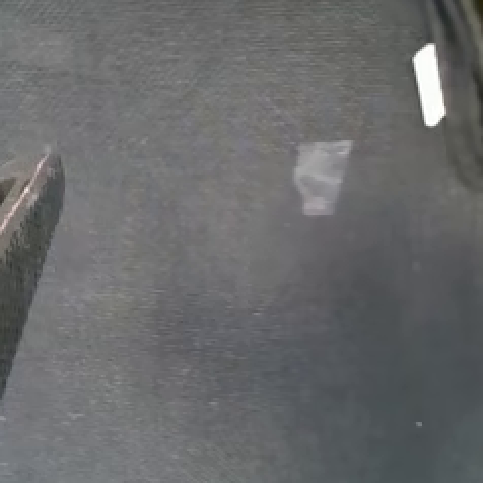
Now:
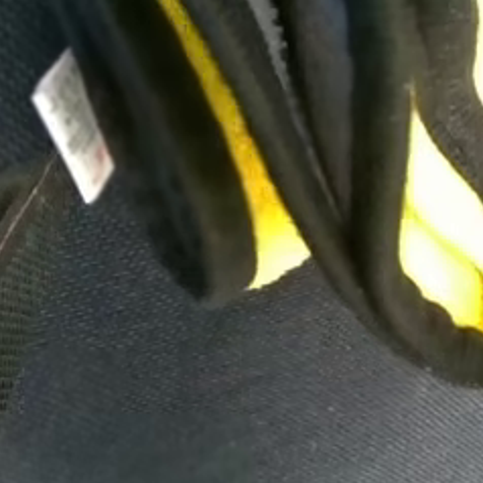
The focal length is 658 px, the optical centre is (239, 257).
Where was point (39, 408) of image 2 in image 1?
[378, 257]
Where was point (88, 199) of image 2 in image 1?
[432, 124]
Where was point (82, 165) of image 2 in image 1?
[427, 107]
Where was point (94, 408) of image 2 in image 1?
[408, 266]
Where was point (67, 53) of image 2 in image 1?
[428, 47]
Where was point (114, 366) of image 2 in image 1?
[424, 240]
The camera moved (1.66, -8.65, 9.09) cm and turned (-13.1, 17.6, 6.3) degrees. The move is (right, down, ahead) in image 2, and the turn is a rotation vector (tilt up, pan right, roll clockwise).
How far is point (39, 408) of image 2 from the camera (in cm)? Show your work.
Same point in image 1: (378, 257)
Lens distortion: small
With the camera's turn undone = (378, 257) rotated by (13.1, -17.6, -6.3) degrees = (165, 100)
Shift in y = 100 - 408 = -308 px
Pixels from centre = 100 - 257 = -157 px
Depth = (focal length × move down - pixels from centre × move ahead) / shift = (658 × (-8.65) - (-157) × 9.09) / (-308) = (-5691.7 - (-1427.13)) / (-308) = -4264.57 / (-308) = 13.8 cm
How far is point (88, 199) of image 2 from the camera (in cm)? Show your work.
Same point in image 1: (432, 124)
Lens distortion: small
With the camera's turn undone = (432, 124) rotated by (13.1, -17.6, -6.3) degrees = (206, -46)
Shift in y = -46 - 199 = -245 px
Pixels from centre = -46 - 257 = -303 px
Depth = (focal length × move down - pixels from centre × move ahead) / shift = (658 × (-8.65) - (-303) × 9.09) / (-245) = (-5691.7 - (-2754.27)) / (-245) = -2937.43 / (-245) = 12.0 cm
